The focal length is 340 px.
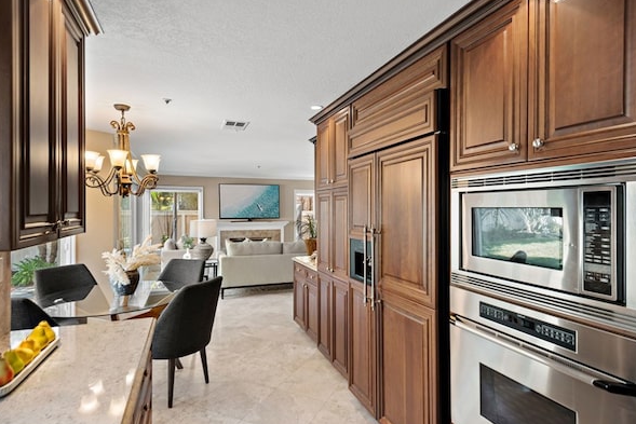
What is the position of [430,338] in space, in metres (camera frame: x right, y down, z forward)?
(0.58, 0.66, 1.77)

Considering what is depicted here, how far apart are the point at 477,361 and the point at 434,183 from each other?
855mm

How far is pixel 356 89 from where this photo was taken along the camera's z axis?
261cm

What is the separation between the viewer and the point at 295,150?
224 inches

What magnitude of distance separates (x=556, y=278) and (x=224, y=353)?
315cm

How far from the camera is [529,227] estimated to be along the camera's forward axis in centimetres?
134

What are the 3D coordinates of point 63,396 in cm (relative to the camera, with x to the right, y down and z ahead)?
(-82, 59, 107)

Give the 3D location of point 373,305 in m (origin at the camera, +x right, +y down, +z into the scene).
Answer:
(0.36, 0.62, 2.23)

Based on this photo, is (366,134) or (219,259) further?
(219,259)

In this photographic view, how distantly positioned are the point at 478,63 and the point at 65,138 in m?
1.84

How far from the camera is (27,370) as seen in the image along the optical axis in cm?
118

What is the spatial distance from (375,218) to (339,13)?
1188mm

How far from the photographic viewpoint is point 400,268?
201 cm

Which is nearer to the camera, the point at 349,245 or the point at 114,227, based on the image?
the point at 349,245

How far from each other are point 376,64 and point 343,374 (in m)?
2.46

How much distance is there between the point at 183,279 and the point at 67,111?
263cm

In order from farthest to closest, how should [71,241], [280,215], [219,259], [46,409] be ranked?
[280,215]
[219,259]
[71,241]
[46,409]

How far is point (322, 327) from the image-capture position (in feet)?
11.1

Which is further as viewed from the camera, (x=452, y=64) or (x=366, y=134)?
(x=366, y=134)

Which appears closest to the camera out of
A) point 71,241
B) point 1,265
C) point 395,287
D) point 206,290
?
point 1,265

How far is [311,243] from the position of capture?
448cm

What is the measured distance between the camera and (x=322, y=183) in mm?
3338

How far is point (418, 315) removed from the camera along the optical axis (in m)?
1.85
